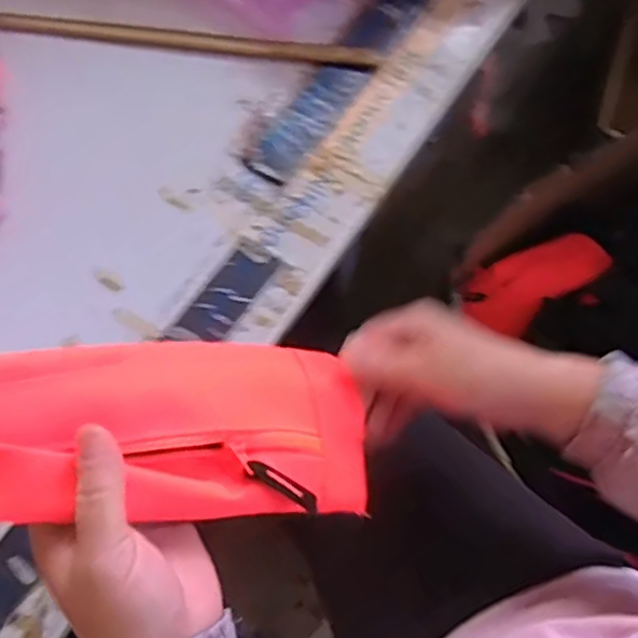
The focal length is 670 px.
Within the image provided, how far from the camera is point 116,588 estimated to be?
0.286 meters

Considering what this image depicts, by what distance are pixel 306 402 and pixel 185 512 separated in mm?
99

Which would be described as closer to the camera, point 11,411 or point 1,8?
point 11,411

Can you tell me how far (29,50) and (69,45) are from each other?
0.033m

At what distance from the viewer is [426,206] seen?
1.142 m

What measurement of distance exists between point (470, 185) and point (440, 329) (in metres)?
0.755

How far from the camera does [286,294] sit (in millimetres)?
508

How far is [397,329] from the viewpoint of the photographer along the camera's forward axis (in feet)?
1.400

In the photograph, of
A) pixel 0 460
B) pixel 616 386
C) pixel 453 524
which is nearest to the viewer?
pixel 0 460

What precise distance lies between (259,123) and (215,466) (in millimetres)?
313

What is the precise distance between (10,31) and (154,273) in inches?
10.01

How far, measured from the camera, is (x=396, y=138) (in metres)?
0.545

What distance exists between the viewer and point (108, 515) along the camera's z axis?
29.3cm

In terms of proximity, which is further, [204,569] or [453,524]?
[453,524]

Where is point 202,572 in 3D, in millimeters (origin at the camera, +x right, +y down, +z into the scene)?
(-58, 126, 332)

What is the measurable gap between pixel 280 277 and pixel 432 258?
616mm

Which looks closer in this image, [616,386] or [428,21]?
[616,386]

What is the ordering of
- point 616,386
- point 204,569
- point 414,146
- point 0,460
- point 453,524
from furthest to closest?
point 414,146 → point 453,524 → point 616,386 → point 204,569 → point 0,460

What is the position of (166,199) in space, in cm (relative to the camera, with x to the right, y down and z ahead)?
(-12.0, -9.3, 52.7)

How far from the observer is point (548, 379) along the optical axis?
39.5 centimetres

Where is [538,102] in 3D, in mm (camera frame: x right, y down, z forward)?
(381, -376, 1170)

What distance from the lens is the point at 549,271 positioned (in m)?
0.877

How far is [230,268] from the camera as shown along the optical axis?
513mm
